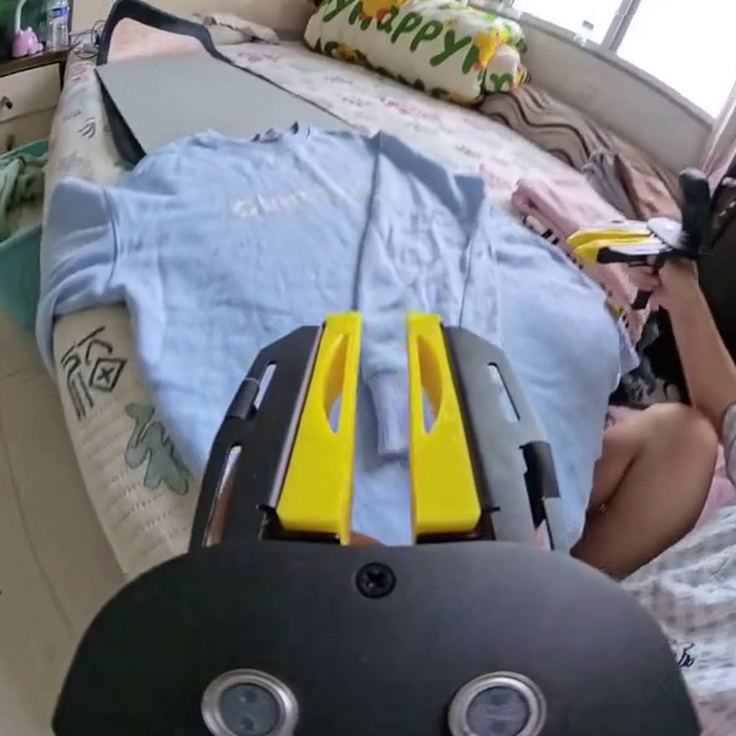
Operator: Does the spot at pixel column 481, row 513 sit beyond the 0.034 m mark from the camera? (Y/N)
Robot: Y
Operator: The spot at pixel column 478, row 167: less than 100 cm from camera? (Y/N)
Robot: Y
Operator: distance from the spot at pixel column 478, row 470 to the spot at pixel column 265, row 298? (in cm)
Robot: The distance is about 26.4 cm.
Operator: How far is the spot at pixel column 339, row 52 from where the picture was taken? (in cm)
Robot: About 119.7 cm.
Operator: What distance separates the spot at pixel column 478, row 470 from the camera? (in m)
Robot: The spot at pixel column 478, row 470 sits about 0.073 m away.
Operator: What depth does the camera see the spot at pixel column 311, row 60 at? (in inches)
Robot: Looks like 42.1 in.
